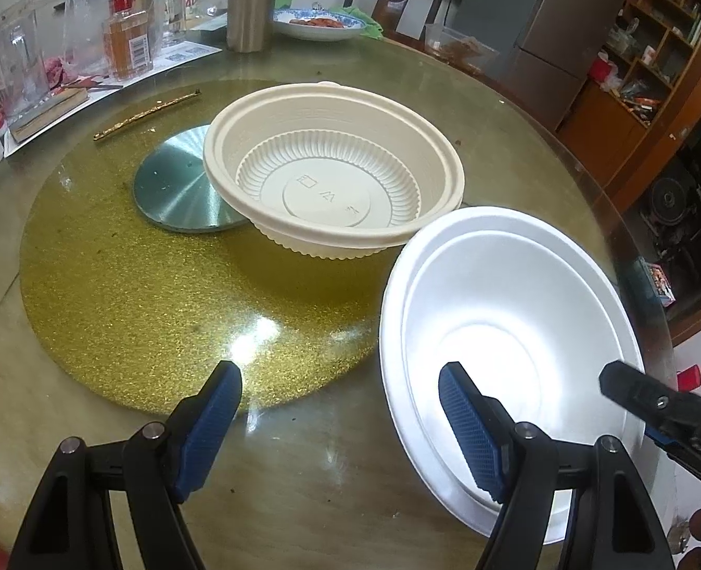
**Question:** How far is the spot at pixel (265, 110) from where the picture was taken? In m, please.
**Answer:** Around 0.178 metres

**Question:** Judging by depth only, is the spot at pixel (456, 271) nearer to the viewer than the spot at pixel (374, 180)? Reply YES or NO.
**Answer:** YES

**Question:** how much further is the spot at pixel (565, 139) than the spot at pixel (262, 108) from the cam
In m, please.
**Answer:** Around 1.243 metres

